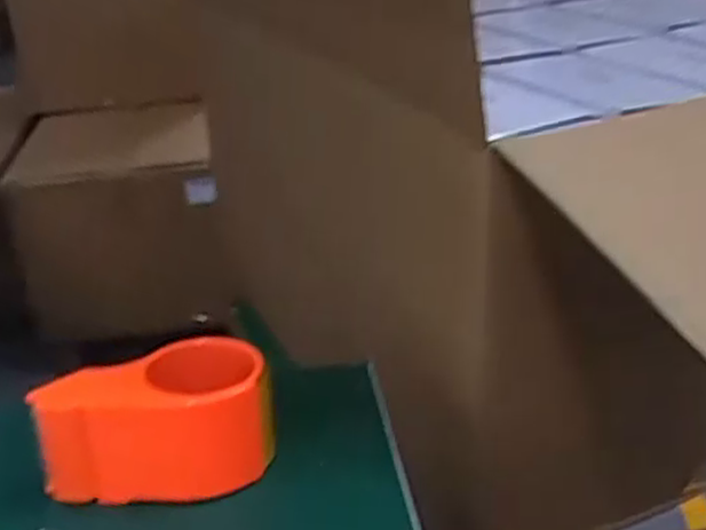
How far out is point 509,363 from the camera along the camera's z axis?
64.4 cm

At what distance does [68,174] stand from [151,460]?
1.720 meters

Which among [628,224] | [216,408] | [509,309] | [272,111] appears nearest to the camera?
[216,408]

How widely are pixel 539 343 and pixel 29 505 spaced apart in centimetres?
37.4

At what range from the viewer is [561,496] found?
705 millimetres

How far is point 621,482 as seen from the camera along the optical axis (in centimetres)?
71.1

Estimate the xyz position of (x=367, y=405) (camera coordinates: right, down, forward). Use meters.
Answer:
(0.010, 0.100, 0.597)

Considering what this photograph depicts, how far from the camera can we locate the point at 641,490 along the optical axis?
72.3 cm

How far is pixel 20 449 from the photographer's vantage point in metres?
0.529

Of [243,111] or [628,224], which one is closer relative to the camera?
[628,224]

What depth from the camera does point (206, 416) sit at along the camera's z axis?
1.629 feet

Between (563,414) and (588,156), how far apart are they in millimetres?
239

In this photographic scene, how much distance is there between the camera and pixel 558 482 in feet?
2.299

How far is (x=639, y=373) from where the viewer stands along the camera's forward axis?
0.664 metres

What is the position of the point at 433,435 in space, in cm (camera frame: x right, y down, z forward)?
(6.4, 13.7, 67.6)

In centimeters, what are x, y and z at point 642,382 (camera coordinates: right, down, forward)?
(22.7, 9.3, 66.9)

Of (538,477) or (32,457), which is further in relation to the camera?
(538,477)

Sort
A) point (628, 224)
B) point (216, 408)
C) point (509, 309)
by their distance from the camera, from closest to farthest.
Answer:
1. point (216, 408)
2. point (628, 224)
3. point (509, 309)

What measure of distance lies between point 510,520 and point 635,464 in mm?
113

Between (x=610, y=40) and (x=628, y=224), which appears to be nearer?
(x=628, y=224)

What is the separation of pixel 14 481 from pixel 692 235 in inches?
18.01

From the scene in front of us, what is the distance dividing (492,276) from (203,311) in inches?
61.36

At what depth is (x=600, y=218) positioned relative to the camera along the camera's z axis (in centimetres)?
54.2
